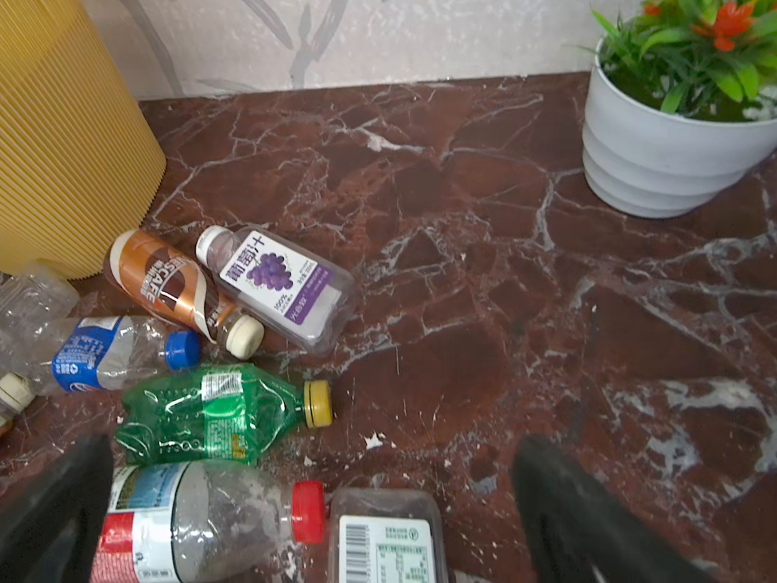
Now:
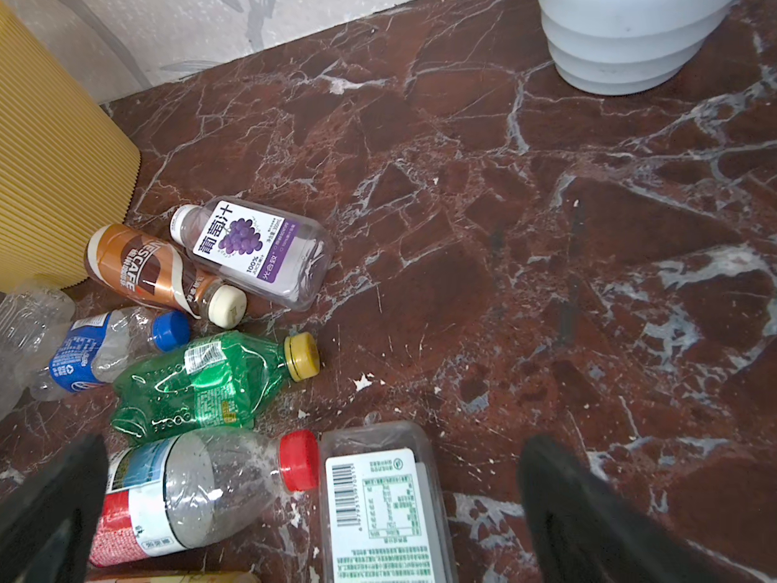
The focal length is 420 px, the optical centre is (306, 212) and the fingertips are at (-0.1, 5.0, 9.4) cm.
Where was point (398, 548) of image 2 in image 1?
out of view
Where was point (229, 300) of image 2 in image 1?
[250, 332]
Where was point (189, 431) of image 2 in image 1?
[198, 460]
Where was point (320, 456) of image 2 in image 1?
[329, 510]
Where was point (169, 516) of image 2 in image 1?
[174, 547]
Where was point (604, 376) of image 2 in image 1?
[608, 480]
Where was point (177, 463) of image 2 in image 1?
[189, 493]
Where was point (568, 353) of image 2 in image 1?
[576, 452]
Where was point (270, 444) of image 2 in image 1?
[275, 487]
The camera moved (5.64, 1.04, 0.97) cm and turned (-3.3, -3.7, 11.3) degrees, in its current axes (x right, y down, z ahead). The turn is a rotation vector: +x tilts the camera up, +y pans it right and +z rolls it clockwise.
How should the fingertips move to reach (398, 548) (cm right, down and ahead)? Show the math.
Same point in image 1: out of view, so can't triangulate
Depth ≈ 21.7 cm
Right of the camera ≈ 4.8 cm
Down from the camera ≈ 16.3 cm
From the fingertips = (right, down, depth) - fingertips = (4.8, 16.3, 21.7) - (-0.1, 5.0, 9.4) = (4.9, 11.3, 12.3) cm
Would the fingertips close on that exact spot? no
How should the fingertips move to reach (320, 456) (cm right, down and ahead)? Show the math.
Same point in image 1: (329, 510)
Lens distortion: small
Corrected for the turn = (329, 510) rotated by (3.3, 3.7, -11.3) degrees = (409, 465)
Shift in x = 409 - 320 = 89 px
Pixels from centre = 409 - 306 = 103 px
Depth = (focal length × move right - pixels from centre × move ahead) / shift = (420 × 5.64 - 103 × 0.97) / 89 = (2368.8 - 99.91) / 89 = 2268.89 / 89 = 25.5 cm
Right of the camera ≈ 0.9 cm
Down from the camera ≈ 13.8 cm
From the fingertips = (right, down, depth) - fingertips = (0.9, 13.8, 25.5) - (-0.1, 5.0, 9.4) = (1.0, 8.8, 16.1) cm
Would the fingertips close on that exact spot? no
